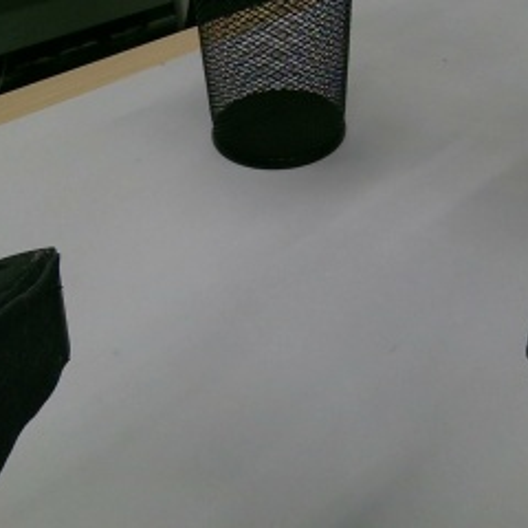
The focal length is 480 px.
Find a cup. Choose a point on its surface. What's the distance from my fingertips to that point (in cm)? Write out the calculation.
Where the fingertips would meet: at (307, 272), depth ~ 11.2 cm
Cup: at (276, 84), depth ~ 24.2 cm
Forward = object depth - fingertip depth = 24.2 - 11.2 = 13.0 cm
Right of the fingertips ~ -0.4 cm
Down from the fingertips ~ -9.3 cm
Total distance = sqrt(forward**2 + right**2 + down**2) = sqrt(13.0**2 + (-0.4)**2 + (-9.3)**2) = 16.0 cm
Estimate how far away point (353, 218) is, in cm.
24.3
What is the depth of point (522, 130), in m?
0.29
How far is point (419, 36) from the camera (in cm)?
38.8
